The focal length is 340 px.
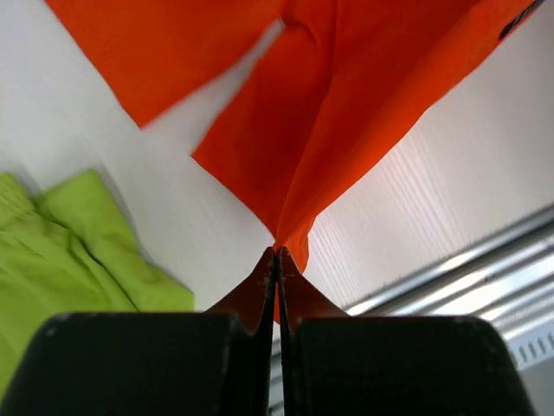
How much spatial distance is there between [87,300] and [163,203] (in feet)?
0.396

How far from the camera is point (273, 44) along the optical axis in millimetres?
325

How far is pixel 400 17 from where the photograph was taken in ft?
0.983

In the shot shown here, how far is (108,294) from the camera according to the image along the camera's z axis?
13.05 inches

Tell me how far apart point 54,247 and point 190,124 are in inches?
7.04

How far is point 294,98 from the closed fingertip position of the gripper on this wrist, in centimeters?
21.9

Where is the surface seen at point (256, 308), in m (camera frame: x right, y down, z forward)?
(-0.005, 0.024, 0.079)

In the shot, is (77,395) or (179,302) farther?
(179,302)

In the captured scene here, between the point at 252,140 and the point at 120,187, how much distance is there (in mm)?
148

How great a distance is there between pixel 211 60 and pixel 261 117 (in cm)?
7.3

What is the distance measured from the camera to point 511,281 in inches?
14.39

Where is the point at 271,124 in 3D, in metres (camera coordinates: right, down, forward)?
(-0.008, -0.082, 0.335)

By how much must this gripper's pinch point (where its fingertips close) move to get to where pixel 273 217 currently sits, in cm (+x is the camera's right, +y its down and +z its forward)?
(-0.4, -0.7, 19.7)

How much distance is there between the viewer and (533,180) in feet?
1.150

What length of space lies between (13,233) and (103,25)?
21.7cm

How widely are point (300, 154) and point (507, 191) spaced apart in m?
0.225

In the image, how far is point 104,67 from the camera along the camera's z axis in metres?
0.332

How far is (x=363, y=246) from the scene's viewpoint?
1.189ft

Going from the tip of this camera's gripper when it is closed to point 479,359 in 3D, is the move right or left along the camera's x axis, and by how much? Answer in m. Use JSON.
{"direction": "right", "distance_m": 0.020}

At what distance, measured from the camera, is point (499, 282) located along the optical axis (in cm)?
36.6

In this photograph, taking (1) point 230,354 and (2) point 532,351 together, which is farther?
(2) point 532,351

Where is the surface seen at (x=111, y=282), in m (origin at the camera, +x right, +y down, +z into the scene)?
(-0.168, 0.075, 0.332)

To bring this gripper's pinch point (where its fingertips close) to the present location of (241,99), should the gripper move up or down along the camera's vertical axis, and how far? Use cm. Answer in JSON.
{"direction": "up", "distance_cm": 12.5}

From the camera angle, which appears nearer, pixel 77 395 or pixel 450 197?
pixel 77 395

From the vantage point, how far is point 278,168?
0.338 m
